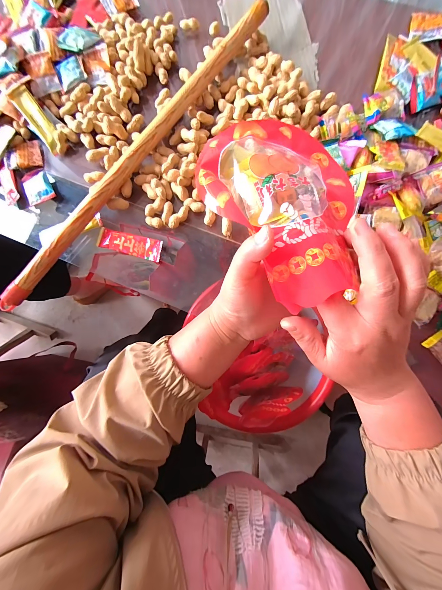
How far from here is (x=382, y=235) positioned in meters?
0.171

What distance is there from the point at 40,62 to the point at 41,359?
721 millimetres

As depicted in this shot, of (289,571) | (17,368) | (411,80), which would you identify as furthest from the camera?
(17,368)

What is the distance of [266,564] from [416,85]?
2.111 feet

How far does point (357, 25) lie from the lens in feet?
1.802

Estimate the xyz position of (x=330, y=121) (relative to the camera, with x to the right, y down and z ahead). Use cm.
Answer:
(16.3, -25.9, 34.3)

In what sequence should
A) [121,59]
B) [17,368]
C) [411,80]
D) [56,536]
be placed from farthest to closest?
[17,368], [121,59], [411,80], [56,536]

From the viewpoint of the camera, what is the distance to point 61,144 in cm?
38.4

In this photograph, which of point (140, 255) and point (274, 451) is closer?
point (140, 255)

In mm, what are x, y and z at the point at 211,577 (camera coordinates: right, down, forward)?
(-9, 255, 208)

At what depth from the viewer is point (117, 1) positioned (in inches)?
15.92

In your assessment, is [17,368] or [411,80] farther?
[17,368]

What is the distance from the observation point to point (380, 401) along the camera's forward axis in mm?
221

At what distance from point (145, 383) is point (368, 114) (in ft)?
1.613

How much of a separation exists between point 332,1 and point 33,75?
654 mm

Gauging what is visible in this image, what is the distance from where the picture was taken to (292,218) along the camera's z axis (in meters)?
0.193

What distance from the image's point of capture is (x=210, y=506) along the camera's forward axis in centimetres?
27.1

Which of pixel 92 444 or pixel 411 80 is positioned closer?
pixel 92 444

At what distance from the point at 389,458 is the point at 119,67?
648mm

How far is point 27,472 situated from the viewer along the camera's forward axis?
21.5 cm

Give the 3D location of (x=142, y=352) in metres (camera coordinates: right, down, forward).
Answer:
(-0.088, 0.064, 0.257)

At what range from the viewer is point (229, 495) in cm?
29.2

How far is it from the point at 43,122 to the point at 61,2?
0.826ft
